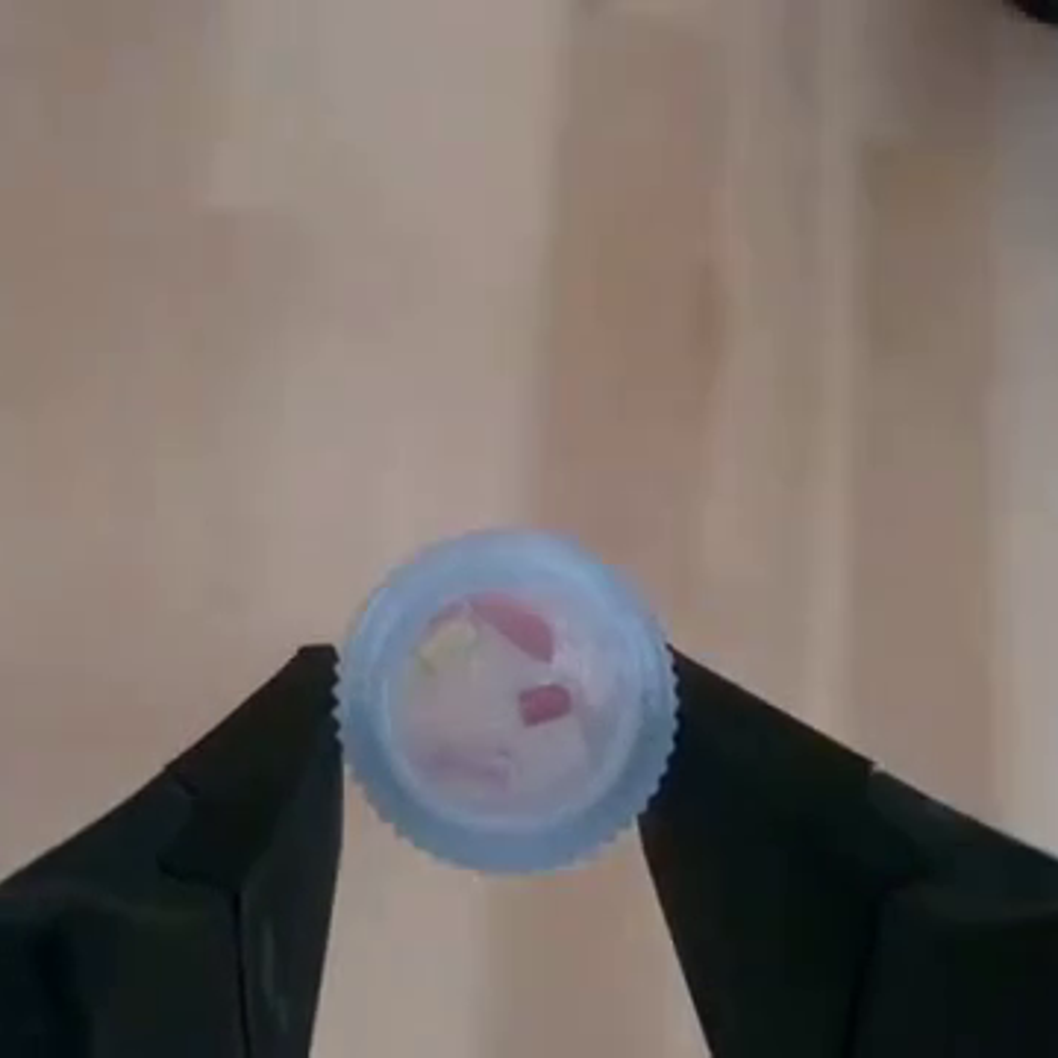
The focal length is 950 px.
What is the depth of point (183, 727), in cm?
23.1
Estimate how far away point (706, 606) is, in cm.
25.4
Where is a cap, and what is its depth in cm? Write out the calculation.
Pixel: (504, 659)
Edge pixels: (506, 533), (506, 871)
Size in the image = 871 - 533 = 338 px
Real size: about 2.9 cm
Distance from the camera = focal length * real size / size in the image = 950 * 2.9 / 338 = 8.2 cm
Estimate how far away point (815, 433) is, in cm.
26.7
